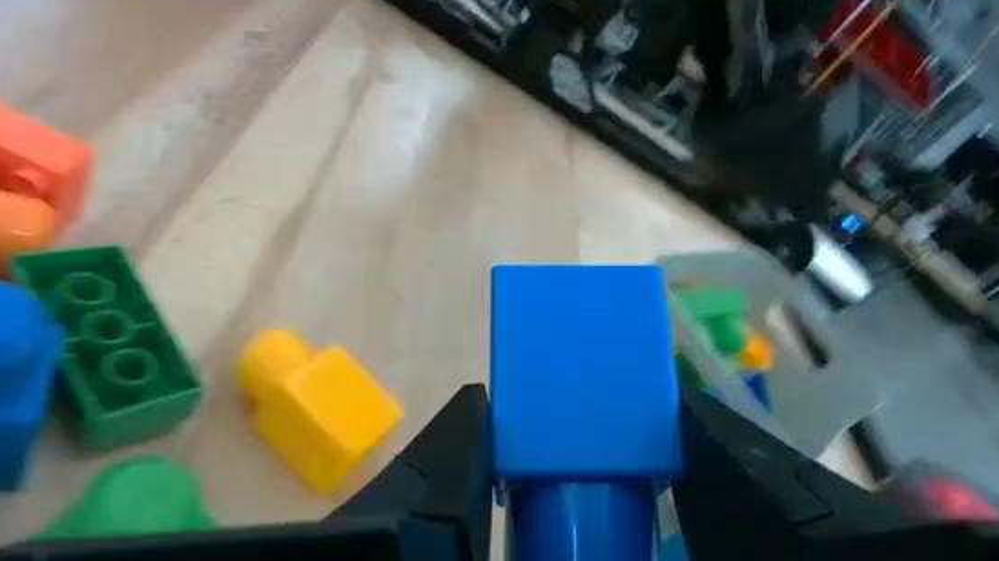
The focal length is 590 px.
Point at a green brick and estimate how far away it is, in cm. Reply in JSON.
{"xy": [130, 387], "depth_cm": 17.2}
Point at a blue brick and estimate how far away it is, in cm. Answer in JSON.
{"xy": [0, 336], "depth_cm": 12.9}
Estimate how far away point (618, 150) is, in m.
0.651
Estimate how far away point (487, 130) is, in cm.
49.1
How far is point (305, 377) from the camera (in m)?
0.200
